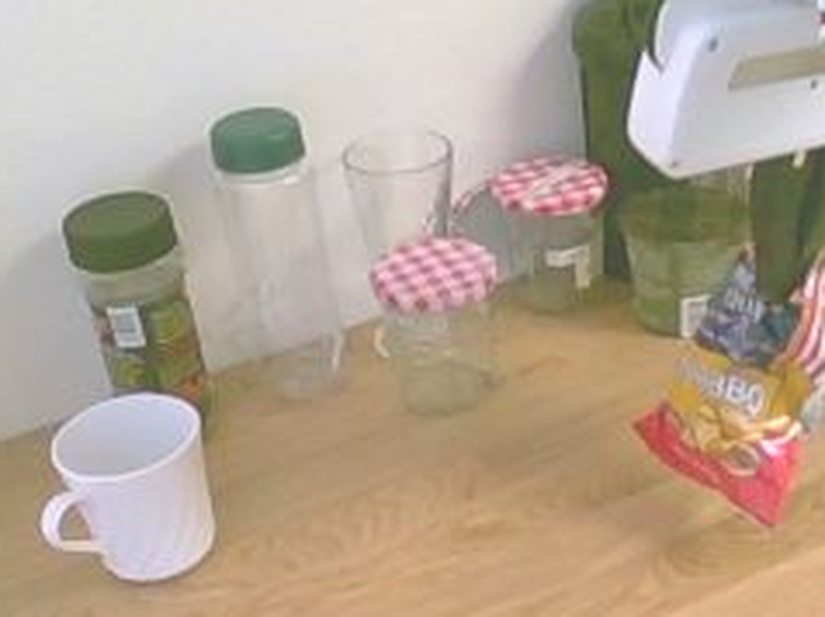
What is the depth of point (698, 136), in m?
0.61
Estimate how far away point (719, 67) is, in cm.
58.8
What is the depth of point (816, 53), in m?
0.61
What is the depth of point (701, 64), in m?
0.58
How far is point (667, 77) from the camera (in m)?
0.59
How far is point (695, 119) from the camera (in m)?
0.60
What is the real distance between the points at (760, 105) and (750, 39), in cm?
3.6
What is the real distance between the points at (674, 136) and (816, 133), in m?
0.08
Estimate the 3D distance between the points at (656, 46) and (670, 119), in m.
0.03
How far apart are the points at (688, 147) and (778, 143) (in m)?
0.05
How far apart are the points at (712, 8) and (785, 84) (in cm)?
5.6
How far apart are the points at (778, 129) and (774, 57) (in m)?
0.04
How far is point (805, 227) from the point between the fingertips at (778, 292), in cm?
4.7
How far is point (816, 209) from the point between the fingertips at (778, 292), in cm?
5.7
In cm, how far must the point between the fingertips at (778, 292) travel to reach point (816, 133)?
10.8
